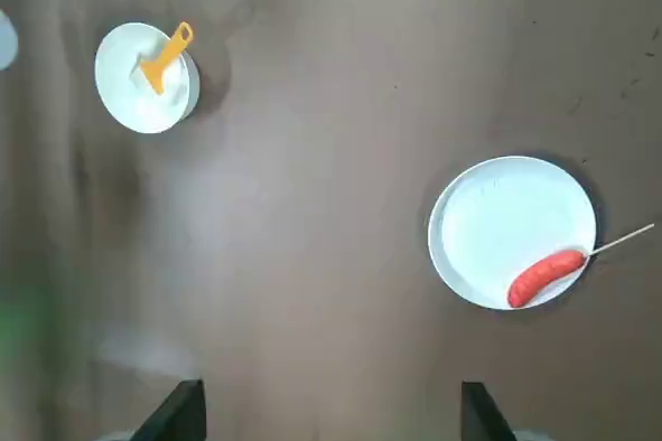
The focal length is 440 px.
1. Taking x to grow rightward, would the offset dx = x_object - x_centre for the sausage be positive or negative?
positive
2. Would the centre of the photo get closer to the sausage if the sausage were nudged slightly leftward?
yes
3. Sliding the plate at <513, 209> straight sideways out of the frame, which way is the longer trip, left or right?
left
